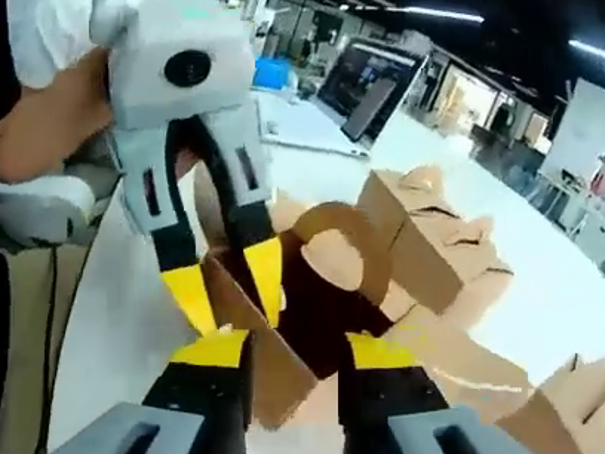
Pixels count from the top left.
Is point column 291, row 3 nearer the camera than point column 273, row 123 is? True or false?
False
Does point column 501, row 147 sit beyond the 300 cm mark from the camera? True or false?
True
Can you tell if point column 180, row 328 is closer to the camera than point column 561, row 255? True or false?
True
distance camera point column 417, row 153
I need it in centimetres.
The camera is 87.1 cm from point column 417, row 153.
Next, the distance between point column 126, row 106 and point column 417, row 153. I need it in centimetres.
About 87.2 cm.
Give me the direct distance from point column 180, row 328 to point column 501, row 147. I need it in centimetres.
544.4 cm
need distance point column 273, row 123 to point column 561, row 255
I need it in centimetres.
About 79.3 cm, straight-line.
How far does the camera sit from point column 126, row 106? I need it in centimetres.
Point column 126, row 106 sits about 12.9 cm away.
